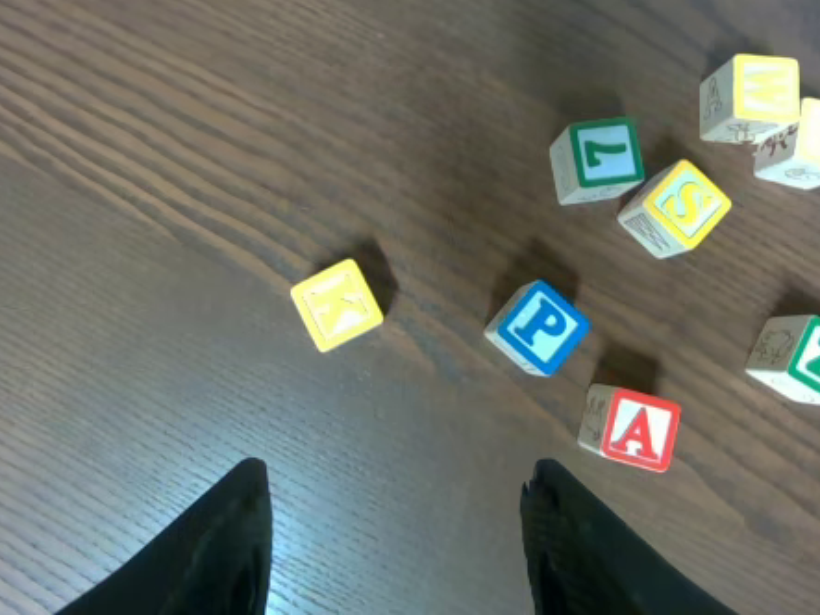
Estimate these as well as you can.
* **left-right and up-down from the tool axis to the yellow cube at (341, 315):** Left 2 centimetres, down 5 centimetres
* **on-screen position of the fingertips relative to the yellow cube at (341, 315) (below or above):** Below
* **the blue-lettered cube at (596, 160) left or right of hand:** Right
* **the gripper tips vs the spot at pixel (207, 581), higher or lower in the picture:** Higher
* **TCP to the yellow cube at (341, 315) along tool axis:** 15 centimetres
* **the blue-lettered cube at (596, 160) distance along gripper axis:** 19 centimetres
